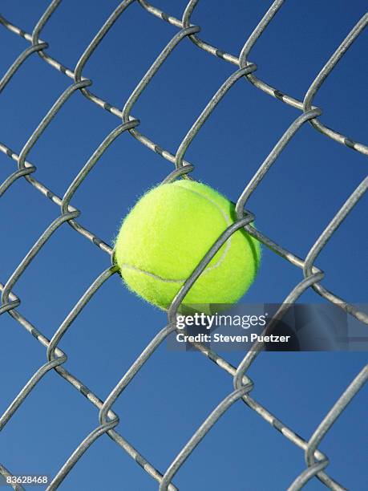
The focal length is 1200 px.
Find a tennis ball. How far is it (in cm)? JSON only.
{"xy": [184, 245], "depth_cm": 54.8}
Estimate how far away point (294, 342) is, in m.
0.53
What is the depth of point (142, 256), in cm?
56.1
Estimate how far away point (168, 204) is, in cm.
55.7
